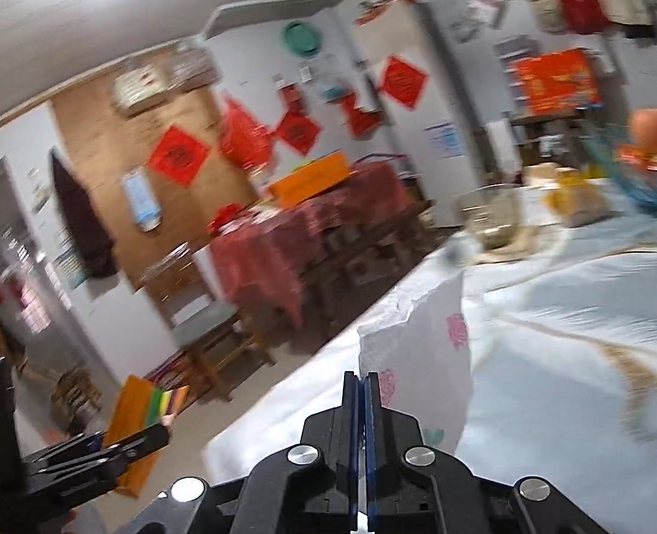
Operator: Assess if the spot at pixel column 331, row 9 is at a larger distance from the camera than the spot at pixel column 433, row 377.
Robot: Yes
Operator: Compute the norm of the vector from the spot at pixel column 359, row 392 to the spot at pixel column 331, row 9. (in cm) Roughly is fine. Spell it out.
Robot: Three hundred seventy-six centimetres
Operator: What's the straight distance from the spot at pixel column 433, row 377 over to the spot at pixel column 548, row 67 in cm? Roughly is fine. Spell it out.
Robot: Two hundred forty-one centimetres
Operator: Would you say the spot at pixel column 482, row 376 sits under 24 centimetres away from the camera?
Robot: No
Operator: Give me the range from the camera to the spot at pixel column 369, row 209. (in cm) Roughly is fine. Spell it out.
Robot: One hundred ninety-nine centimetres
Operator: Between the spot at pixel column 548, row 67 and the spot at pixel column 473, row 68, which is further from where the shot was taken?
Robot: The spot at pixel column 473, row 68
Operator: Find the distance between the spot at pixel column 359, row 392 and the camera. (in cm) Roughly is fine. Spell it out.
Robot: Twelve centimetres
